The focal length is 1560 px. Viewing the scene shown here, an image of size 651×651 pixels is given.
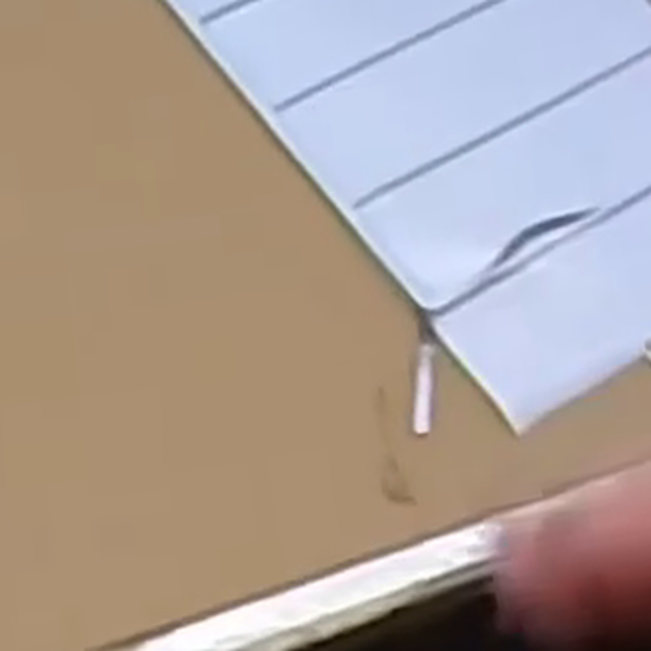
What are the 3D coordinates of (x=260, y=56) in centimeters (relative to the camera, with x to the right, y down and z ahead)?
(-1.8, -7.5, 43.4)

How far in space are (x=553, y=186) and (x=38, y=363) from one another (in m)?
0.224

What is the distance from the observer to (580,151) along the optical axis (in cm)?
43.3

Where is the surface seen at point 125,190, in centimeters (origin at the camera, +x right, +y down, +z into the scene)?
(-7.5, -5.1, 58.5)

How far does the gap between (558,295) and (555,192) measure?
3.4cm

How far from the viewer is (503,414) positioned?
387 millimetres

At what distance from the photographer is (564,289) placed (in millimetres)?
406

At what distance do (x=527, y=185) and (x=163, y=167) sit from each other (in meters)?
0.202

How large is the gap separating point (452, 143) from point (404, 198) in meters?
0.025

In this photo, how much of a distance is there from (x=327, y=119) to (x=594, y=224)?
7.7cm

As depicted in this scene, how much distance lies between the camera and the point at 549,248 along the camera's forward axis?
0.415 meters

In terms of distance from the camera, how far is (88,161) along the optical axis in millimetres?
581

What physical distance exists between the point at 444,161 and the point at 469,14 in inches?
2.17

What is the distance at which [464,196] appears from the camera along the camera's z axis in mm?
420

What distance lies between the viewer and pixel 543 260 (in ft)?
1.354

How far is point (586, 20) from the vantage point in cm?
45.8

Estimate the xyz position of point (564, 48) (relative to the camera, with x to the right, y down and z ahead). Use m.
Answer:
(0.069, -0.080, 0.451)

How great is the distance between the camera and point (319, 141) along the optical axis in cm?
42.1
